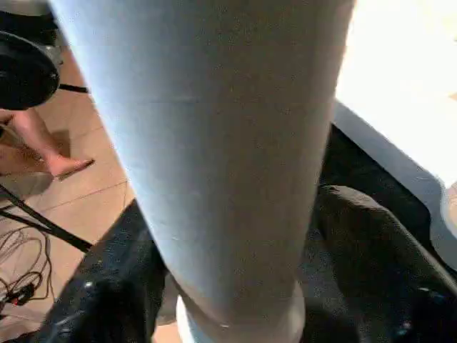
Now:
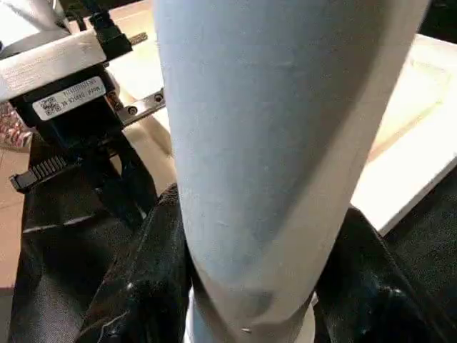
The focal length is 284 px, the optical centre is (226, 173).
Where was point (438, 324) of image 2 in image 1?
on the gripper
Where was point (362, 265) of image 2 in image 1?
on the gripper
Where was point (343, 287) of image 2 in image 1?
on the gripper
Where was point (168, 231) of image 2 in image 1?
on the gripper
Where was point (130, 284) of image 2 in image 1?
on the gripper
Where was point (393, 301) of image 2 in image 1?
on the gripper
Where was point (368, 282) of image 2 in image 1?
on the gripper
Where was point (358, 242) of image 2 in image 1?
on the gripper
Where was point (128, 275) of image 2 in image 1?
on the gripper
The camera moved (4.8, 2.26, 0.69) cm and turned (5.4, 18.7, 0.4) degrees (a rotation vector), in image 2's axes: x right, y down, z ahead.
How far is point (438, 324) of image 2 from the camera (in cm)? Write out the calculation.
In image 1: it moves with the camera, so can't triangulate
Depth by eye ≈ 5.3 cm
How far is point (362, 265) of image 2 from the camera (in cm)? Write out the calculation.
In image 1: it moves with the camera, so can't triangulate
Depth by eye ≈ 6.5 cm
